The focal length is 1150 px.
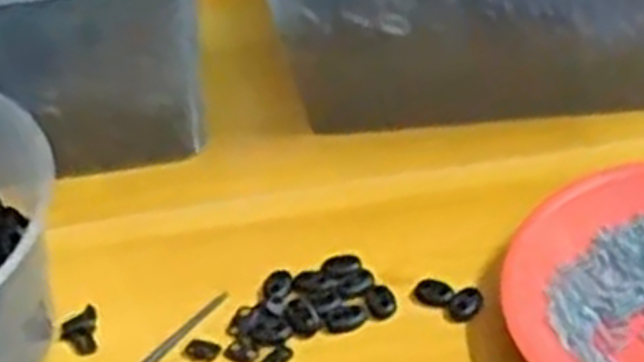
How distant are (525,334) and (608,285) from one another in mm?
62

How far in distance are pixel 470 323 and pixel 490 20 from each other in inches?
7.12

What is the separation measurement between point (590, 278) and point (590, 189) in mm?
52

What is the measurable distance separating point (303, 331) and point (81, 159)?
200 millimetres

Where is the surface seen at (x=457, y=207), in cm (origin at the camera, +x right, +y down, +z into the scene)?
(7.9, 1.5, 66.4)

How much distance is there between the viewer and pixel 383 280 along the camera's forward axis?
0.624 meters

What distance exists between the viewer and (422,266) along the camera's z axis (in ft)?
2.076

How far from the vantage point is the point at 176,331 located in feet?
2.009

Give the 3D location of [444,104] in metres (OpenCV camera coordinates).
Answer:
(0.081, -0.050, 0.758)

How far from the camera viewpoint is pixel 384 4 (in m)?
0.680

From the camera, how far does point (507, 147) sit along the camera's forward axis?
28.39 inches

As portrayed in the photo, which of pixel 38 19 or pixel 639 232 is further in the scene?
pixel 38 19

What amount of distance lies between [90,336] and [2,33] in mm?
195

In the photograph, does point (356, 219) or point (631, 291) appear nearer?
point (631, 291)

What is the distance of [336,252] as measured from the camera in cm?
65.0

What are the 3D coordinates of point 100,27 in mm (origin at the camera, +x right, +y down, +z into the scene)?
(-131, -92, 708)

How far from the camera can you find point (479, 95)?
740 millimetres

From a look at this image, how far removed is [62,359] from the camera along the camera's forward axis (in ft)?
2.003

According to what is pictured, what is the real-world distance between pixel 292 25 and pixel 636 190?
0.725 ft

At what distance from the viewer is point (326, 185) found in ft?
2.301
